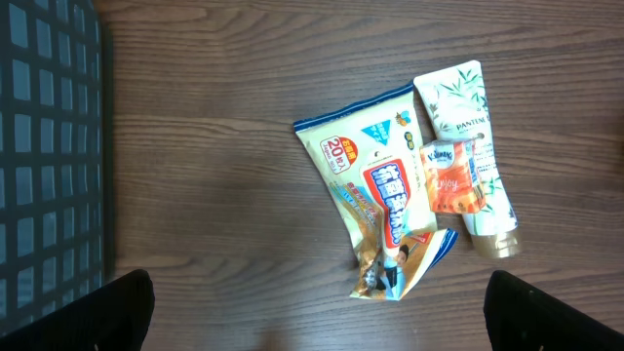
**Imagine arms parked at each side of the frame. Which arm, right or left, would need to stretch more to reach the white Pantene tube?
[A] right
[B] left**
B

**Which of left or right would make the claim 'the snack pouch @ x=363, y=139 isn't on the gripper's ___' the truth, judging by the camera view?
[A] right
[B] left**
B

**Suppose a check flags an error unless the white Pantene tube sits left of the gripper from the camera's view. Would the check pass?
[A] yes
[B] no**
B

